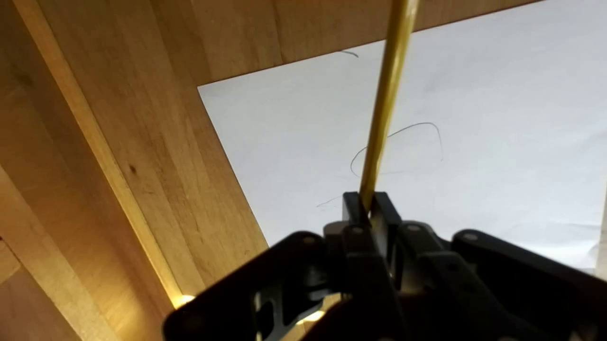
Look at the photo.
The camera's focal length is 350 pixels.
Distance between the spot at [397, 197] and the spot at [490, 105] please
[cm]
approximately 9.9 centimeters
Is distance camera to the spot at [298, 120] smaller than 50 centimeters?
yes
In this picture, how far from the camera is the spot at [397, 197] (cm)?
approximately 28.8 centimeters
in the picture how much farther away the spot at [135, 123] is than the spot at [490, 105]
[cm]
approximately 8.6 centimeters
Of the spot at [311, 32] and the spot at [42, 270], which lies nearer to the camera?
the spot at [42, 270]
Estimate the camera's range to the spot at [547, 91]. [cm]
approximately 21.7 centimeters
